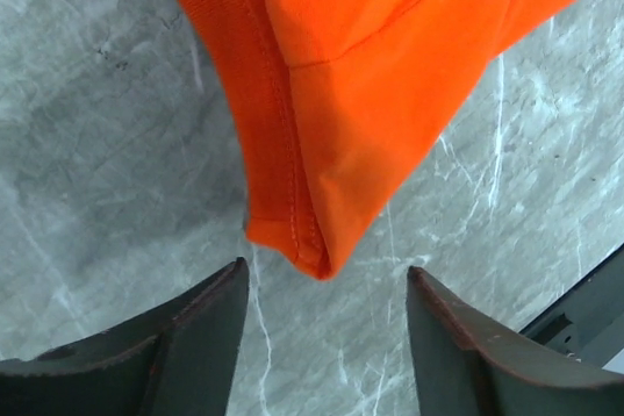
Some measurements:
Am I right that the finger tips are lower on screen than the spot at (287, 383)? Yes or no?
no
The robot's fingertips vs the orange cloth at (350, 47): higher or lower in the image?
lower
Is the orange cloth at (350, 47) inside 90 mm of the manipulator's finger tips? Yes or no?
yes
